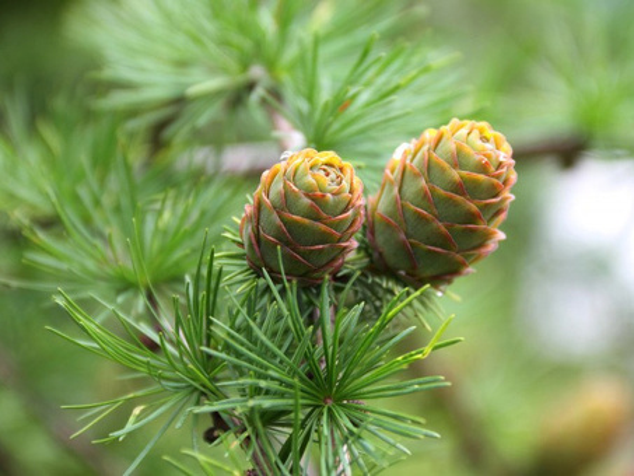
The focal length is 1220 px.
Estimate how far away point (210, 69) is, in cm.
27.2
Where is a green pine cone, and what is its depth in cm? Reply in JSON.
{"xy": [441, 203], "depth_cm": 20.0}
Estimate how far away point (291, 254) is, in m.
0.20
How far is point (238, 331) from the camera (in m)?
0.20
